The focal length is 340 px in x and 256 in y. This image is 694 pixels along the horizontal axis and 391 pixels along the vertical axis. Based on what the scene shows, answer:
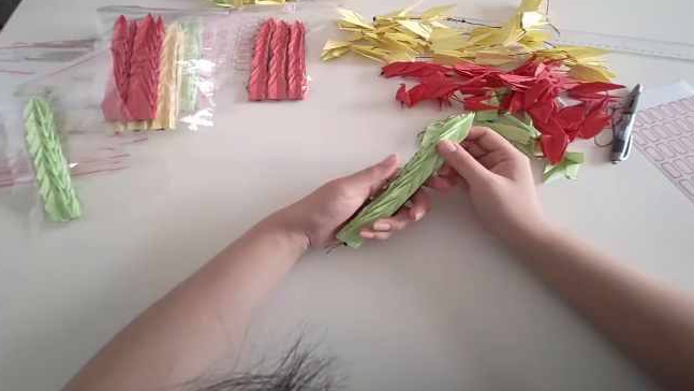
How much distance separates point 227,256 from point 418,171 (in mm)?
181

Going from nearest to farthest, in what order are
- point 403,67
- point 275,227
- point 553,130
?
point 275,227 < point 553,130 < point 403,67

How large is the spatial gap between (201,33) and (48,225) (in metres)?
0.33

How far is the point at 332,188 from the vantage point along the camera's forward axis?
0.28m

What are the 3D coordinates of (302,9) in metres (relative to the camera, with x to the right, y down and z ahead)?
(-0.063, -0.344, 0.414)

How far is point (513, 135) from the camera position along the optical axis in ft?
1.15

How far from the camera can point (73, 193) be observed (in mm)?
367

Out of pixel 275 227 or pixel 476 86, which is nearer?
pixel 275 227

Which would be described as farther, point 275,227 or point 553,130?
point 553,130

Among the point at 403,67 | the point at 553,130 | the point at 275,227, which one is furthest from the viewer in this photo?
the point at 403,67

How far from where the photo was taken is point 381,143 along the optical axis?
0.36 metres

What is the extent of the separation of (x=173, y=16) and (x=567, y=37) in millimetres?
512

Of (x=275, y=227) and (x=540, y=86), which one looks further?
(x=540, y=86)

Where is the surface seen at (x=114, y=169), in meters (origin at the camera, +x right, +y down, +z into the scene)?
(-0.258, -0.037, 0.375)

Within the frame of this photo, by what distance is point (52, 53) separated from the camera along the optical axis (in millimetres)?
406

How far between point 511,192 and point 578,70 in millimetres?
249

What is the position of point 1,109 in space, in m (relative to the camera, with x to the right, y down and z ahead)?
(-0.412, -0.132, 0.377)

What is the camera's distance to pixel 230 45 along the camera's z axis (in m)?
0.41

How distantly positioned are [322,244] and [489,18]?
1.439ft

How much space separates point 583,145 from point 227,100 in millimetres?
406

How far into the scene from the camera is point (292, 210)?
0.29m

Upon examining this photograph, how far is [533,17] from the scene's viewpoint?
13.74 inches

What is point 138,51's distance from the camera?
1.127 feet
